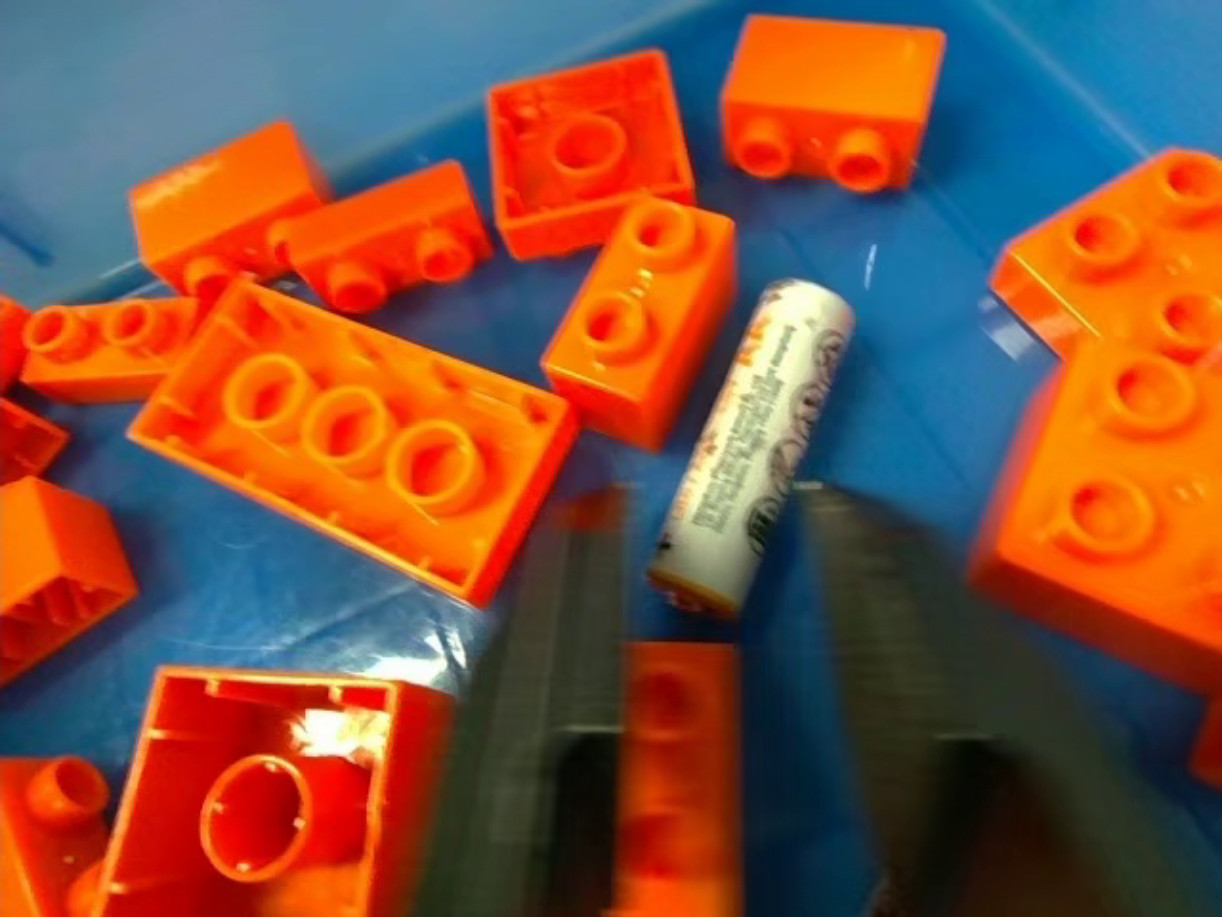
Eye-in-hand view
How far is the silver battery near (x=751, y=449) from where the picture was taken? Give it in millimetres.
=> Roughly 106 mm.
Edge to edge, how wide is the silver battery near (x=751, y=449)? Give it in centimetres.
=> Roughly 1.4 cm.
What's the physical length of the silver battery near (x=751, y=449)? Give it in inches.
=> Roughly 2.0 in.
